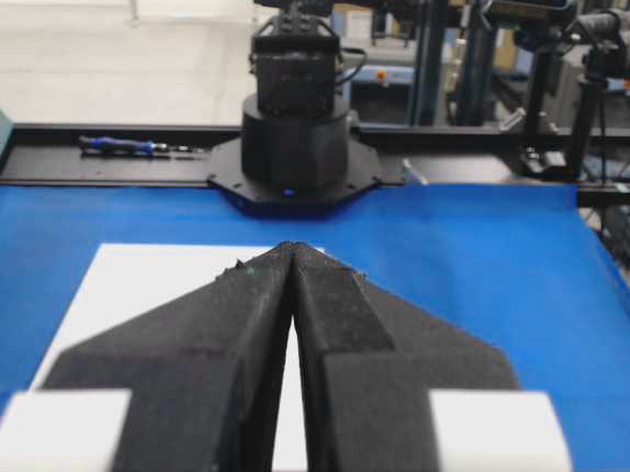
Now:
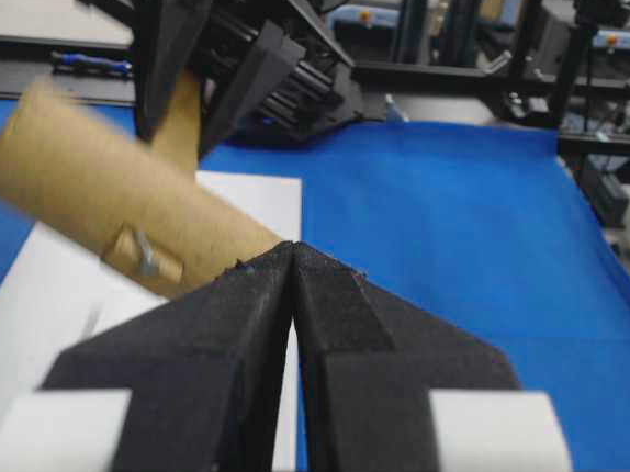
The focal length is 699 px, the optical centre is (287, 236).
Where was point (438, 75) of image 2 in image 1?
[454, 135]
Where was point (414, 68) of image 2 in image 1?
[430, 130]
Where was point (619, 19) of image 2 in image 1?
[628, 71]
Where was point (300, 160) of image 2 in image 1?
[321, 230]
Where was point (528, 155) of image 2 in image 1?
[548, 210]
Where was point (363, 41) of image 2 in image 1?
[381, 99]
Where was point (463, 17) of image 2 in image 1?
[478, 69]
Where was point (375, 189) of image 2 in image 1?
[397, 253]
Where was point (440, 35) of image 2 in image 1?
[456, 89]
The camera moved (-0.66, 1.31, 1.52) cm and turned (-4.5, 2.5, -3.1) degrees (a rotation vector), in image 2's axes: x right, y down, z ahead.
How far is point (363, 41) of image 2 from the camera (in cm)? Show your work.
In image 1: (381, 99)
Lens distortion: small
Without the rotation = (381, 99) rotated by (4.5, -2.5, 3.1) degrees = (360, 46)
Shift in y = 46 - 41 = 5 px, too small to triangulate
Depth by eye ≈ 243.8 cm
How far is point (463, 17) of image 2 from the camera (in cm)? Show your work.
In image 1: (478, 69)
Lens distortion: small
Without the rotation = (478, 69) rotated by (4.5, -2.5, 3.1) degrees = (460, 22)
Shift in y = 22 - 17 = 5 px, too small to triangulate
Depth by eye ≈ 178.2 cm
